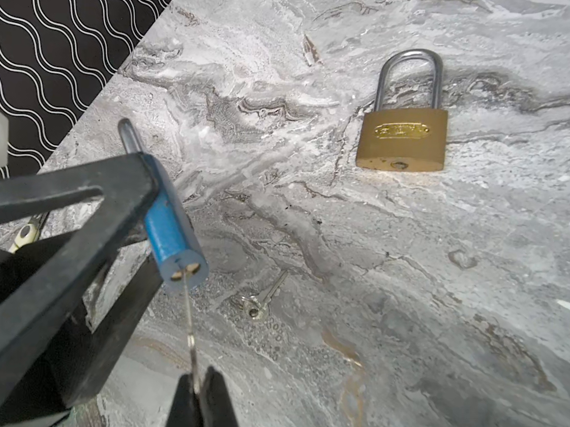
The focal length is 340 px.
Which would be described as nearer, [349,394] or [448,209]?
[349,394]

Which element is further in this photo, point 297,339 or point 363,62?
point 363,62

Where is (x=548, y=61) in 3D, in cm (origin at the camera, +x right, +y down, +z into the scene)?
(18.6, -10.6, 30.3)

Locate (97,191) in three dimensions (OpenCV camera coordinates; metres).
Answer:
(-0.056, -0.006, 0.092)

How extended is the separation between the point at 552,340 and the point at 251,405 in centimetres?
16.7

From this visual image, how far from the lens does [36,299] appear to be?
0.249 feet

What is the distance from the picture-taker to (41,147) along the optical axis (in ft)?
1.492

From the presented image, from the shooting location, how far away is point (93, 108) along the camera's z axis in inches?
17.16

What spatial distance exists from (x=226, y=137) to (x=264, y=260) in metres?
0.137

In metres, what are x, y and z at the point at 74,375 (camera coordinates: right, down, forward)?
(-0.077, 0.057, 0.114)

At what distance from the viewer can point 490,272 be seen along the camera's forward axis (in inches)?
9.49

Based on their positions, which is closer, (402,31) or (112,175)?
(112,175)

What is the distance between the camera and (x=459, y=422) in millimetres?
209

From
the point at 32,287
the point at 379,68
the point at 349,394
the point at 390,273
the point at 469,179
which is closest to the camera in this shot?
the point at 32,287

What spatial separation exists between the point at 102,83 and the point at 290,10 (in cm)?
32.9

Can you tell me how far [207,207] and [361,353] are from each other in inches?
6.48

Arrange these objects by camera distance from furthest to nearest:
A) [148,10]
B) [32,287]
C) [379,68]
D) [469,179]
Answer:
[148,10]
[379,68]
[469,179]
[32,287]

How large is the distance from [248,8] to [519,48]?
293 millimetres

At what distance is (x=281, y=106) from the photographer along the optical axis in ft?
1.138

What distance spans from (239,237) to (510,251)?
0.571 ft

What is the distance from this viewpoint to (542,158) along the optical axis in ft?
0.880

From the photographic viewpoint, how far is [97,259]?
8.5 cm

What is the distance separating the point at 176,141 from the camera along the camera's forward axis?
1.186 ft
